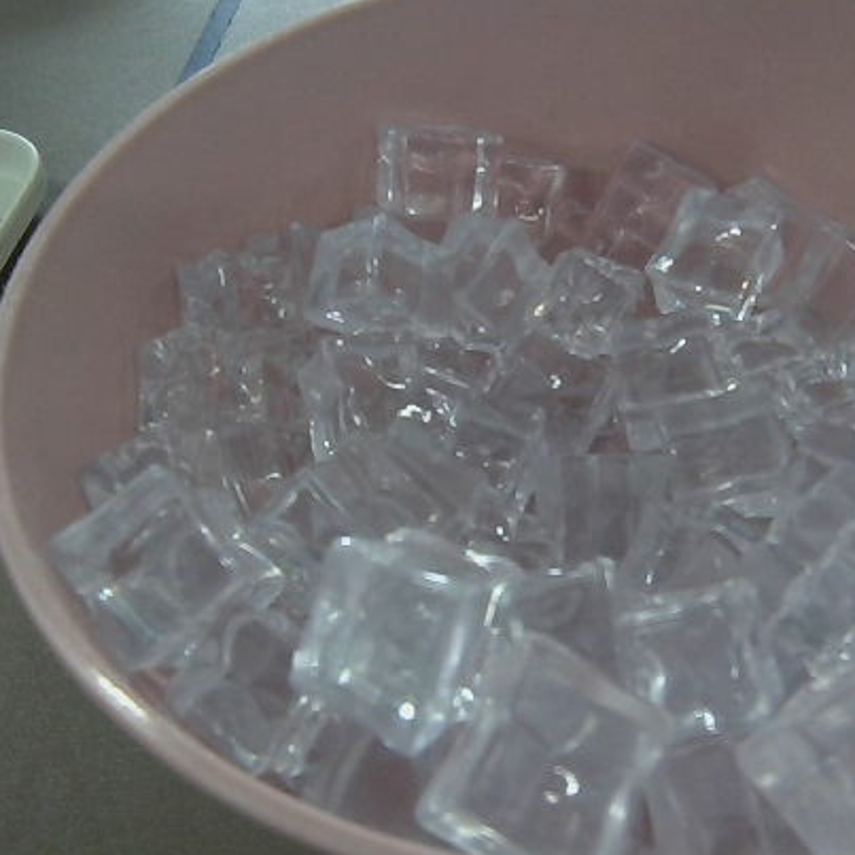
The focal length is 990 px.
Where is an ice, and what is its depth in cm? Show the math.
Pixel: (537, 783)
Opposite edges: (467, 726), (634, 809)
Size in the image = √((634 - 467)² + (809 - 726)²) = 186 px
Actual size ≈ 2.2 cm
Depth = focal length × actual size / size in the image = 990 × 2.2 / 186 = 11.7 cm
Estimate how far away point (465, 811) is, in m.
0.116
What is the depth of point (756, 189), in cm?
22.3
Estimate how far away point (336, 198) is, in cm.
22.3
